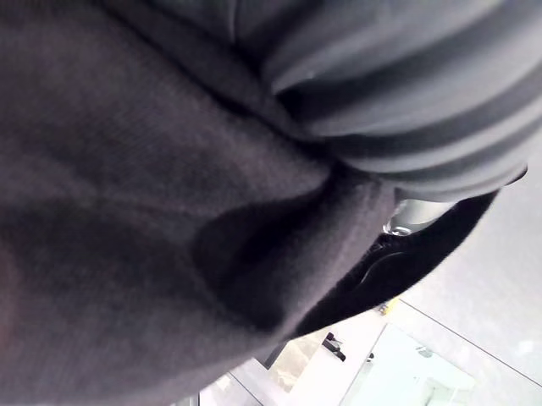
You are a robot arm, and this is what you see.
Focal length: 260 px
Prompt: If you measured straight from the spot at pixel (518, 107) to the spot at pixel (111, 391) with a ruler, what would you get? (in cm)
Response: 10.1 centimetres

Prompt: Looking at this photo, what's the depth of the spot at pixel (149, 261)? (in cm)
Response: 6.1 centimetres

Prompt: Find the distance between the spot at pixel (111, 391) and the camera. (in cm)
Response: 4.7 centimetres

